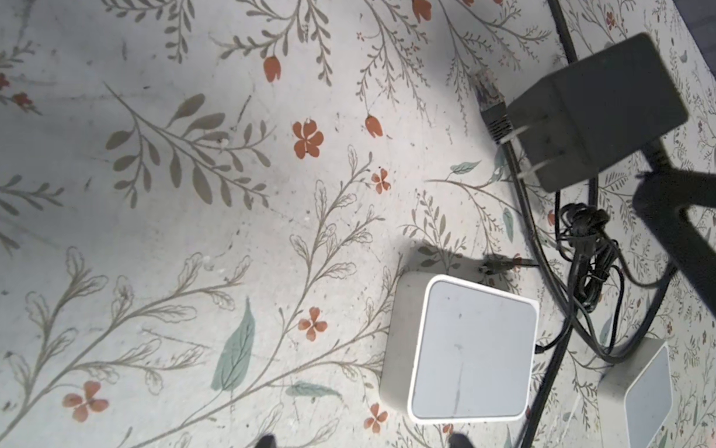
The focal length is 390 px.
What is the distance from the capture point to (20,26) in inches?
4.91

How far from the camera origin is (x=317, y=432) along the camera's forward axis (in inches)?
7.22

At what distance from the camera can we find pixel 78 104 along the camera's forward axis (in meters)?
0.133

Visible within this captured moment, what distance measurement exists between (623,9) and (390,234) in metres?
0.344

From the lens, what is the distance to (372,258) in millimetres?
203

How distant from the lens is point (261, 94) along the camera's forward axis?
16.9cm

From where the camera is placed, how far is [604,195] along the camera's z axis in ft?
1.155

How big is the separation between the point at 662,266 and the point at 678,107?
373 millimetres

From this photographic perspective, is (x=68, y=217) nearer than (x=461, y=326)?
Yes

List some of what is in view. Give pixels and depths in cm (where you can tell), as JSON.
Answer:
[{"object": "switch among black cables", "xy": [589, 258]}, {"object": "plug", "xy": [499, 266], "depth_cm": 26.1}, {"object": "white switch", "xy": [469, 349], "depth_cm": 21.2}]

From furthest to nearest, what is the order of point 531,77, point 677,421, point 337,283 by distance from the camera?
point 677,421 > point 531,77 > point 337,283

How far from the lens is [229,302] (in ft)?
0.526

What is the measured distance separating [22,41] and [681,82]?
60.0 centimetres

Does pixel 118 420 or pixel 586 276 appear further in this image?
pixel 586 276

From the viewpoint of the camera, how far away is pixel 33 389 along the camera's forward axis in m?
0.125

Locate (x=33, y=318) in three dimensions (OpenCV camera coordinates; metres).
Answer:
(-0.103, 0.028, 0.125)

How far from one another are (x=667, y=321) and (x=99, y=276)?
54.2 centimetres

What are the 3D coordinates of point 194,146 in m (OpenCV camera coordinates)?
(-0.063, -0.028, 0.154)
